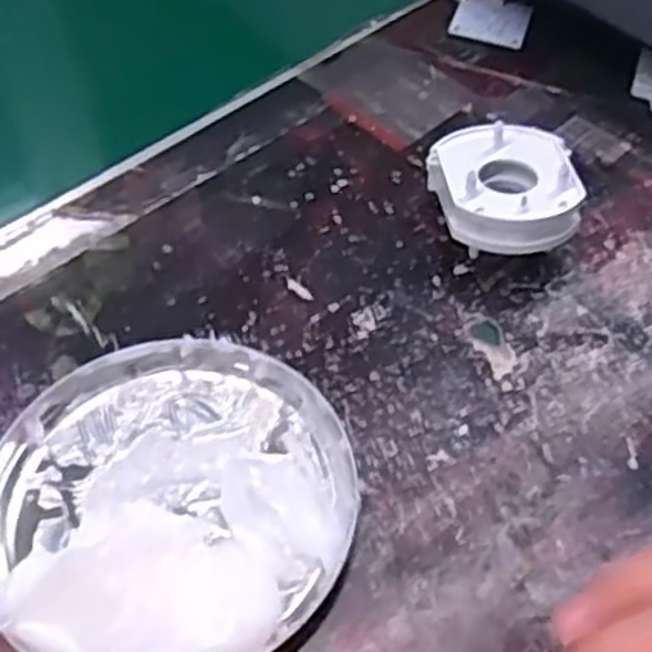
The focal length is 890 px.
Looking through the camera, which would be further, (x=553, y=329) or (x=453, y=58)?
(x=453, y=58)

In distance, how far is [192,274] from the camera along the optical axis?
0.395m

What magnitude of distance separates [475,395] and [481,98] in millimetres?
187

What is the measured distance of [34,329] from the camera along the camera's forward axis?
0.378 meters

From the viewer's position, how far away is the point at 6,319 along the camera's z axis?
1.253 feet

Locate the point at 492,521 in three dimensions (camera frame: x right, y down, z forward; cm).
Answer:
(6.0, 7.1, 32.4)

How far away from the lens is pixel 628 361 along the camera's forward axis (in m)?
0.363

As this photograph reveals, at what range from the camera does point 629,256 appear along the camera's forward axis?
398mm

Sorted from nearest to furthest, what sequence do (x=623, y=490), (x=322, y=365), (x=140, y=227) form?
(x=623, y=490) → (x=322, y=365) → (x=140, y=227)

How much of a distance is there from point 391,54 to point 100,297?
21.7 cm

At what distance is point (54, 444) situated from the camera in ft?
1.127

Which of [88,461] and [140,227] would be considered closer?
[88,461]

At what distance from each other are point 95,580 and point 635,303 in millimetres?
244

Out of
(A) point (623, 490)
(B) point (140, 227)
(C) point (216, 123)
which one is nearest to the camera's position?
(A) point (623, 490)

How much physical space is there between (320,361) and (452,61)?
0.696 ft

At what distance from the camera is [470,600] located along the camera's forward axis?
0.306m

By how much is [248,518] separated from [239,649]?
48mm

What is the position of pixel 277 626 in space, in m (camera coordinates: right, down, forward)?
(-0.015, 0.098, 0.298)

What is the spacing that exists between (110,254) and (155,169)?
57mm

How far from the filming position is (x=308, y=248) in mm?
403

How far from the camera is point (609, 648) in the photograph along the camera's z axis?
20.3cm

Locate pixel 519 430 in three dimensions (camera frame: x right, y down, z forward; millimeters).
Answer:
(75, 41, 346)

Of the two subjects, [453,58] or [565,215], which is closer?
[565,215]
